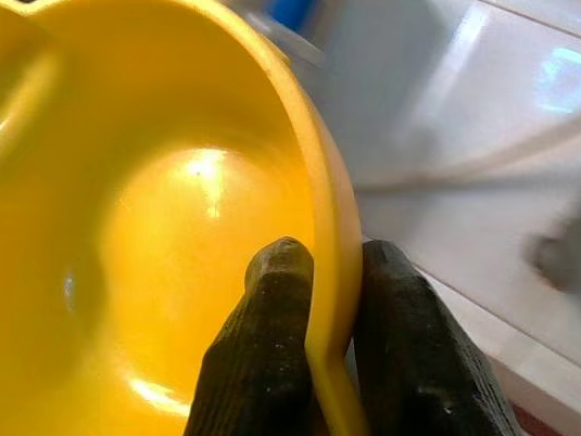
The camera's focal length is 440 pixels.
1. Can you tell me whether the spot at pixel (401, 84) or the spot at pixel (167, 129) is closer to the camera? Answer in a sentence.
The closer one is the spot at pixel (167, 129).
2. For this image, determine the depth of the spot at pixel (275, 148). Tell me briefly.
Looks like 11.6 cm.
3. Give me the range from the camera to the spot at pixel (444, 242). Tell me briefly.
Around 43.0 cm.
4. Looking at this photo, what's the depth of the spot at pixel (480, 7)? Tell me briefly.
40.7 cm from the camera.
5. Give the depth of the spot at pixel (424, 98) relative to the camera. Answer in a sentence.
I'd say 42.8 cm.
